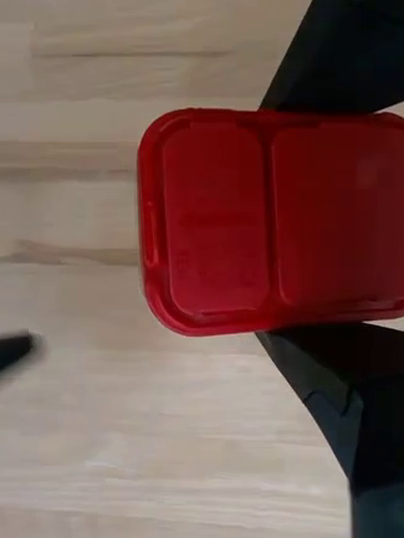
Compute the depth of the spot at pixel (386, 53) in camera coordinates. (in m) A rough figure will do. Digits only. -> 0.07
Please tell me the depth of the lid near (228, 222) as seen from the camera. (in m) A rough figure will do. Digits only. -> 0.08
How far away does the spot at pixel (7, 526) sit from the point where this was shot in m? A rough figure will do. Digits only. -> 0.23
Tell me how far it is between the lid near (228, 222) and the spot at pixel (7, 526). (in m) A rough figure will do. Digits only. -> 0.25
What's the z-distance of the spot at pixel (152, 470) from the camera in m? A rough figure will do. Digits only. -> 0.22
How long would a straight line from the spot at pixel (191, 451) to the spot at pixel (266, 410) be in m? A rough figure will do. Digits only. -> 0.05
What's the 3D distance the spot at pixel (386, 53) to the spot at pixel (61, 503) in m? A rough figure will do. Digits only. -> 0.26
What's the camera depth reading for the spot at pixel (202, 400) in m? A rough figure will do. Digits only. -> 0.22
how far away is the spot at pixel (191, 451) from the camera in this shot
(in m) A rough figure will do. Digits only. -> 0.22
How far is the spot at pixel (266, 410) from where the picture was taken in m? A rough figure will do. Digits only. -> 0.22
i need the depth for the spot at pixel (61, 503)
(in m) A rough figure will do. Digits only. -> 0.23
